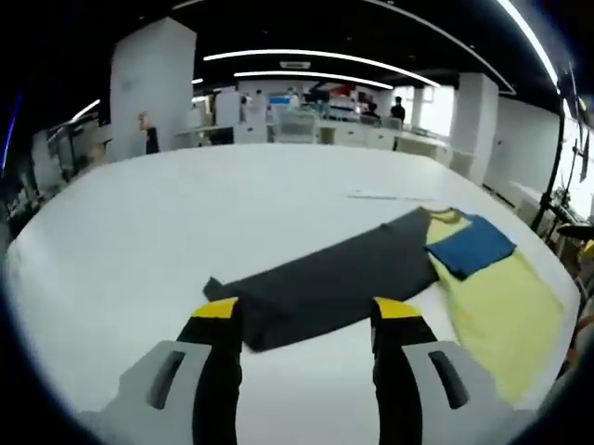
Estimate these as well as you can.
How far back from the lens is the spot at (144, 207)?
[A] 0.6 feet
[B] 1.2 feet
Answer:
B
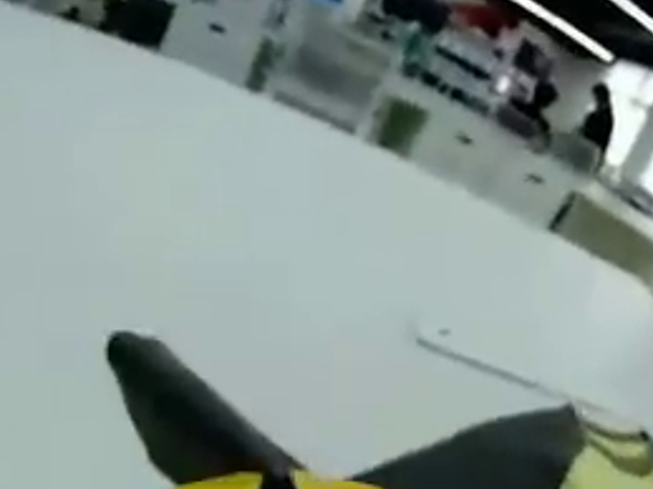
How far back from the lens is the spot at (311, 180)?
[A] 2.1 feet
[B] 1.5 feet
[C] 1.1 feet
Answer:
A
